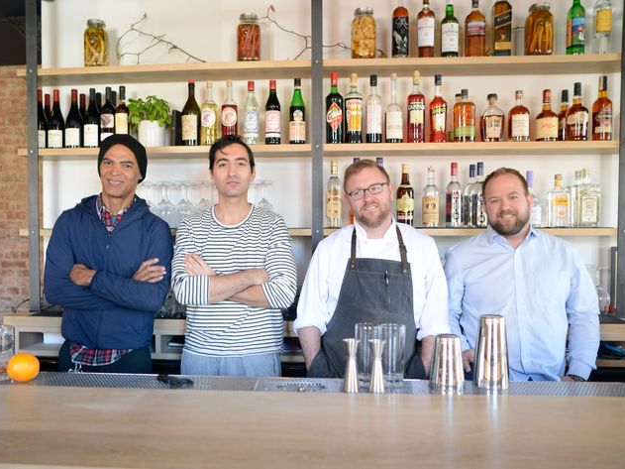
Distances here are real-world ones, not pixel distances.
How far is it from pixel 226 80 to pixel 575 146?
5.20ft

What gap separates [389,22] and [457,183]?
0.84m

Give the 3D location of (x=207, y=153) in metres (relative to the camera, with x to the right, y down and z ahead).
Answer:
(-0.48, -0.37, 2.53)

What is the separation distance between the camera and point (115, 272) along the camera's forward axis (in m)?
1.91

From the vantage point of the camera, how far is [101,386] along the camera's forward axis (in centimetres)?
125

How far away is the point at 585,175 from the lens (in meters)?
2.53

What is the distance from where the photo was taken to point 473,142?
2409 millimetres

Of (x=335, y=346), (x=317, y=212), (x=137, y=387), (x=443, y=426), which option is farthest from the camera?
(x=317, y=212)

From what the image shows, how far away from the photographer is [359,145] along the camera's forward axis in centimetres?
239

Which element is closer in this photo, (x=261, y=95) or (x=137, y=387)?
(x=137, y=387)

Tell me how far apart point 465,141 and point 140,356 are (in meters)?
1.60

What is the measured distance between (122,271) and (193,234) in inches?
11.0

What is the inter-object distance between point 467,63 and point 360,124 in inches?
20.2

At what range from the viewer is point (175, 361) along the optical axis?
7.87ft

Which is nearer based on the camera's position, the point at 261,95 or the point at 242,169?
the point at 242,169

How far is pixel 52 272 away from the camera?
194cm

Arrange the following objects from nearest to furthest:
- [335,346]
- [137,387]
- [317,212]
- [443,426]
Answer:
[443,426] < [137,387] < [335,346] < [317,212]

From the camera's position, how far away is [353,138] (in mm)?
2453

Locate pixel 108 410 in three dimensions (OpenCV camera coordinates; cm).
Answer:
(-39, 34, 106)

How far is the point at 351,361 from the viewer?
1.22 metres

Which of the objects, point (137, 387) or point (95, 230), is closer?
point (137, 387)

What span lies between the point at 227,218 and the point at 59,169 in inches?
53.1

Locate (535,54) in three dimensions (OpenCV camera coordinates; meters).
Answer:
(0.97, -0.78, 2.45)
